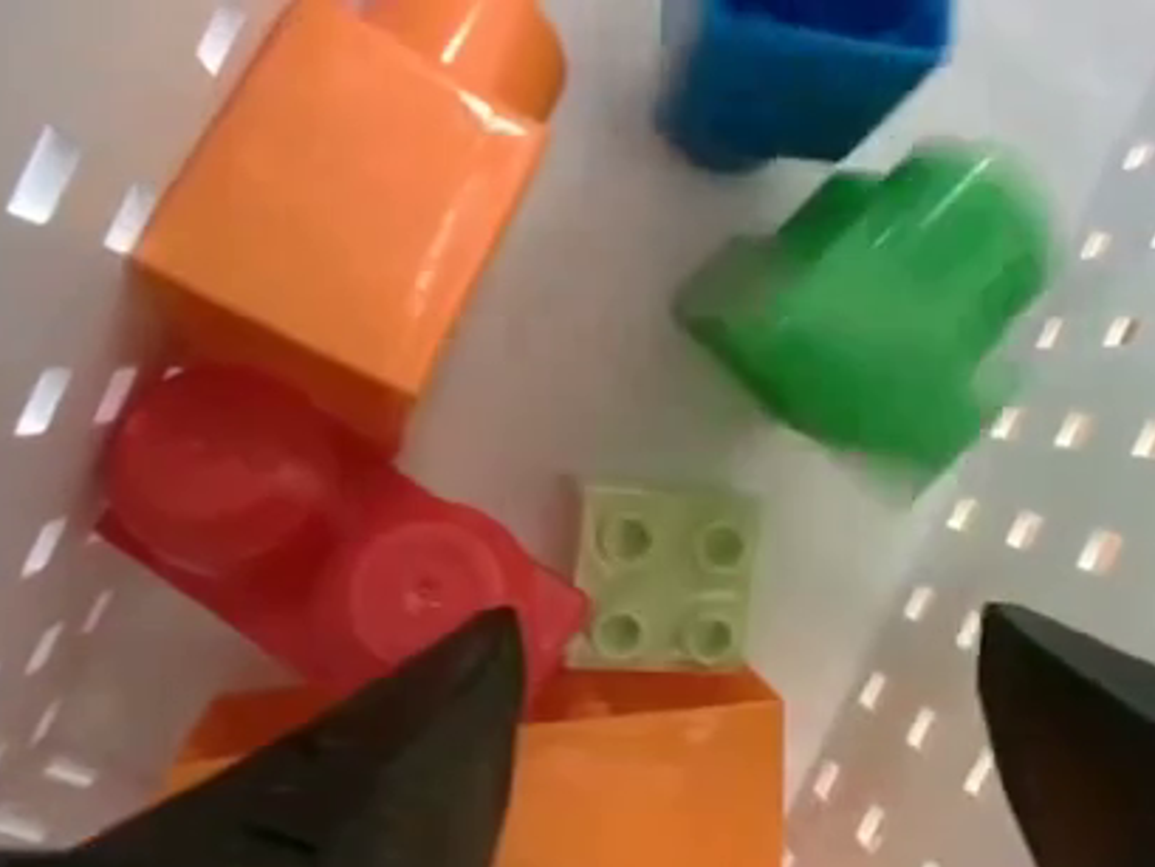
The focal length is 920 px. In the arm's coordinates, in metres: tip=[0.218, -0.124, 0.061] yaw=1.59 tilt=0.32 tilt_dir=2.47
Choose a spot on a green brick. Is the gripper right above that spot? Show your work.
Green brick: at (885, 297)
Going straight down, the gripper lands at: (673, 573)
Error right in the picture ≈ 0.023 m
Error up in the picture ≈ 0.046 m
Picture right, in the arm's axes = (cos(yaw), sin(yaw)) = (cos(1.59), sin(1.59)) = (-0.019, 1.000)
Picture up, in the arm's axes = (-sin(yaw), cos(yaw)) = (-1.000, -0.019)
Move = error right × picture right + error up × picture up = 0.023 × (-0.019, 1.000) + 0.046 × (-1.000, -0.019) = (-0.046, 0.022) m
Target = tip + move = (0.218, -0.124) + (-0.046, 0.022) = (0.172, -0.102) m
Distance to move = √((-0.046)² + 0.022²) = 0.051 m
Lined up (within 0.02 m)? 0.051 ≥ 0.02, so no
